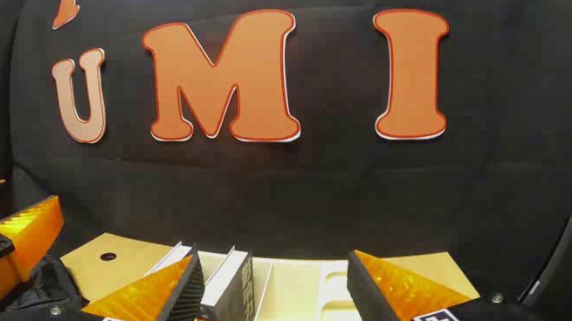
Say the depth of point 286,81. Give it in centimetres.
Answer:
Somewhere near 51.4cm.
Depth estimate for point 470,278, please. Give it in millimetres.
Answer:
624mm from the camera.
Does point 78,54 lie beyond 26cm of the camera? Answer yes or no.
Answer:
yes
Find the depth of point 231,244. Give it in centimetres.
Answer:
Its depth is about 71.8cm.
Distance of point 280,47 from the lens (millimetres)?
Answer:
Approximately 492mm.
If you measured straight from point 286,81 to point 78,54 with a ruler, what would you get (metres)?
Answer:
roughly 0.625m
